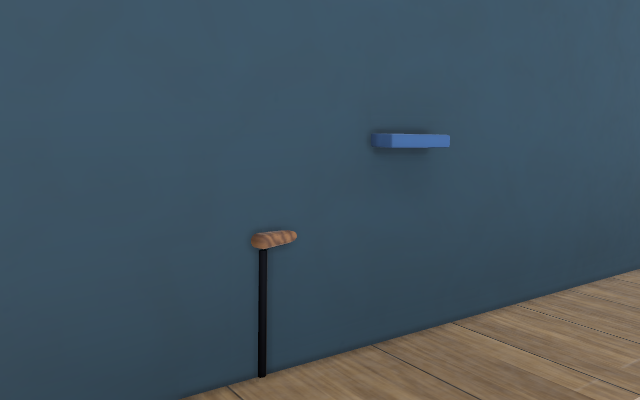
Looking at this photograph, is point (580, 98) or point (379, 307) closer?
point (379, 307)

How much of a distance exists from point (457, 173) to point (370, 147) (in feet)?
1.711

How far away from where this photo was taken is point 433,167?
2.300m

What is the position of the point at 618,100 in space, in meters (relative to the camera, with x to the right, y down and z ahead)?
(1.710, -0.570, 3.140)

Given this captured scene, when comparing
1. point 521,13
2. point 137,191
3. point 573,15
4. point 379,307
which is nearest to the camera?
point 137,191

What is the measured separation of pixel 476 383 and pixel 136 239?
4.039 ft

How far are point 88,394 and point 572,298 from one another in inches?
94.28

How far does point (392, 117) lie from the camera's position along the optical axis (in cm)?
213.0

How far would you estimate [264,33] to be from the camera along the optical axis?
176.0 centimetres

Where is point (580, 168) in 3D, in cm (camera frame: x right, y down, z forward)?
(142.0, -17.2, 298.7)

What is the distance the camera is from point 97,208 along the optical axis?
4.992 ft

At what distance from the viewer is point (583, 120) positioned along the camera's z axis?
9.666ft

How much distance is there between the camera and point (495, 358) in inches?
82.95

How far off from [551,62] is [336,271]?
1.579 m

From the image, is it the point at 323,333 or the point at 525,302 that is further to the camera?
the point at 525,302

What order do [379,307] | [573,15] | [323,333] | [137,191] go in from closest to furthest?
[137,191], [323,333], [379,307], [573,15]

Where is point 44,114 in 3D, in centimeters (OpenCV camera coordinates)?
(-71.2, -22.1, 141.6)

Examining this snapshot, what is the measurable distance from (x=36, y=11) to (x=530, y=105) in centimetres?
214.7

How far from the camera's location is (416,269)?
2314 millimetres

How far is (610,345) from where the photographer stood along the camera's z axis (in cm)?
226.3

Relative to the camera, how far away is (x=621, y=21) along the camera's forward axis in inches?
120.25

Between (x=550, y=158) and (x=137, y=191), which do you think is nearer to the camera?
(x=137, y=191)

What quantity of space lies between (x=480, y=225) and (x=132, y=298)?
1597 mm
